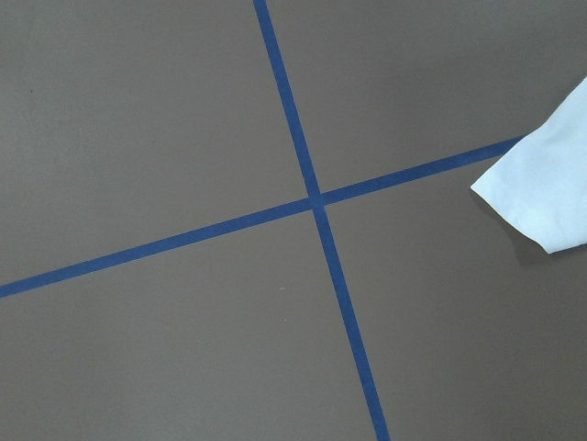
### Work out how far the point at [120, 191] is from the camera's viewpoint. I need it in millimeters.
Close to 362 mm.

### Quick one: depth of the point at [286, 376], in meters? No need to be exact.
0.35 m or so.

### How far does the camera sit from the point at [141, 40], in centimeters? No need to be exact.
Close to 36 cm.

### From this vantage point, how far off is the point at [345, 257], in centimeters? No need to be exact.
35 cm, roughly.

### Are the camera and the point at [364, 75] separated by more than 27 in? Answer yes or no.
no

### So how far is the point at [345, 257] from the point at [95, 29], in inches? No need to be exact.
Estimated: 11 in.

